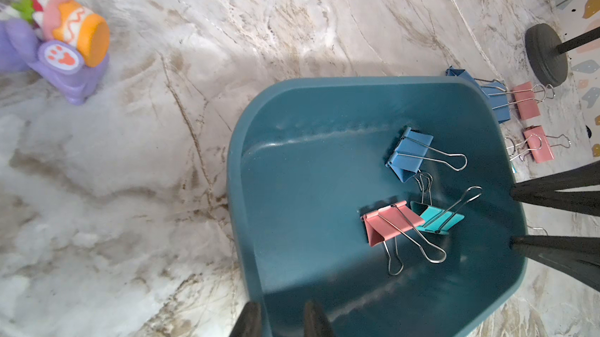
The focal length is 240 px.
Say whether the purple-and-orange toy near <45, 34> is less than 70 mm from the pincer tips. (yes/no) no
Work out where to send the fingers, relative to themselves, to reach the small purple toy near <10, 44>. 122 mm to the left / 89 mm up / 58 mm forward
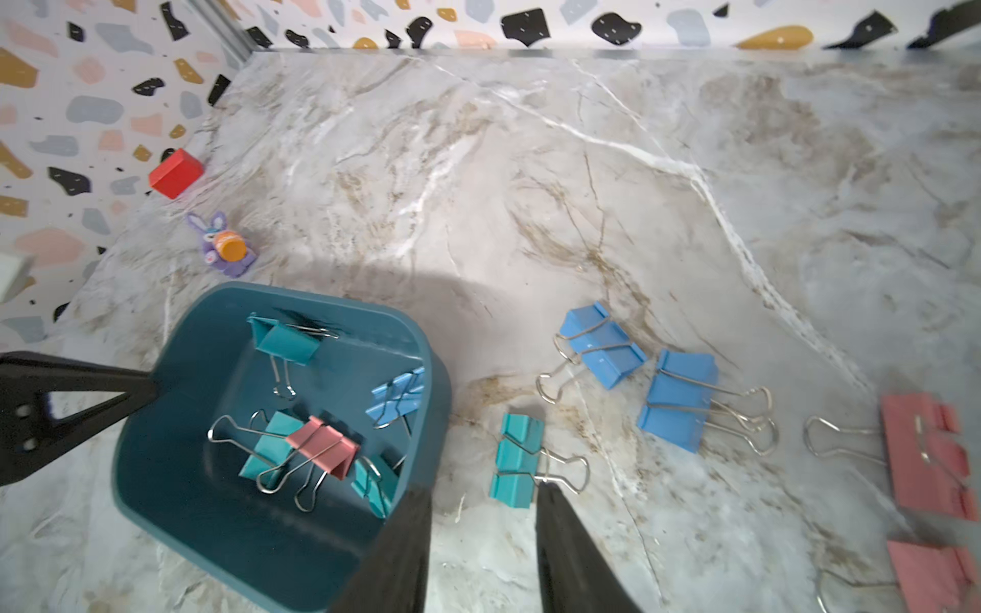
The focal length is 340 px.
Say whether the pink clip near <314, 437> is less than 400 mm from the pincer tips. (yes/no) yes
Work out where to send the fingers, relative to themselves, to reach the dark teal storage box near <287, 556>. 129 mm to the left / 149 mm down / 68 mm forward
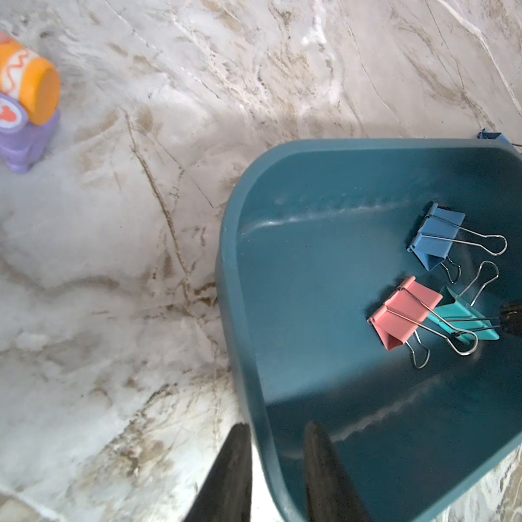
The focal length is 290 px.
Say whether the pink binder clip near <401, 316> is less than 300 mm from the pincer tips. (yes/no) yes
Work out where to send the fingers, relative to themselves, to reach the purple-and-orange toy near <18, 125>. 99 mm to the left / 83 mm up / 60 mm forward
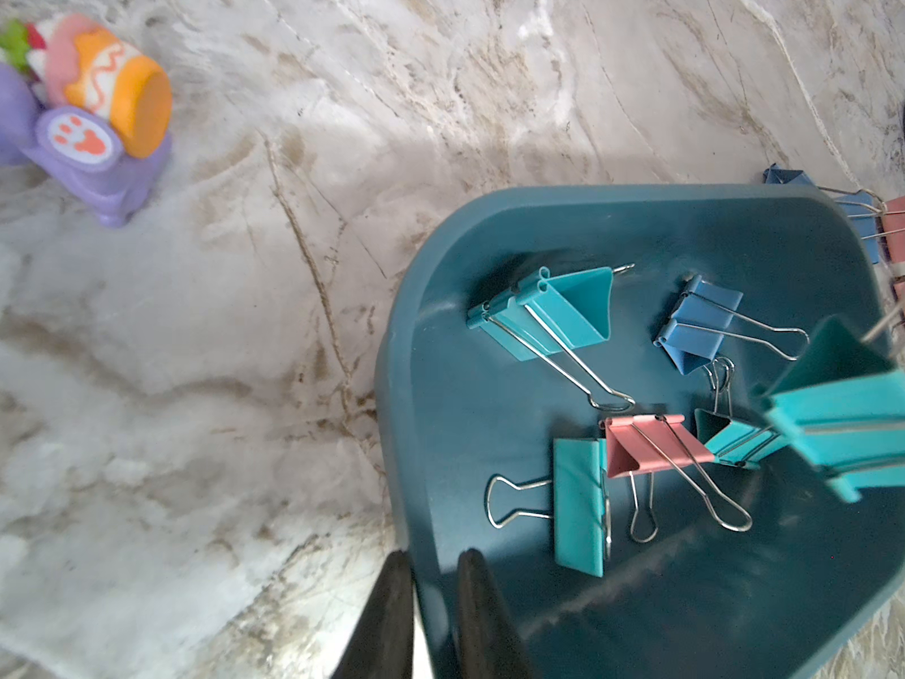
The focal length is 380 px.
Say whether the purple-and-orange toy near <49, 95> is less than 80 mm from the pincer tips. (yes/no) no
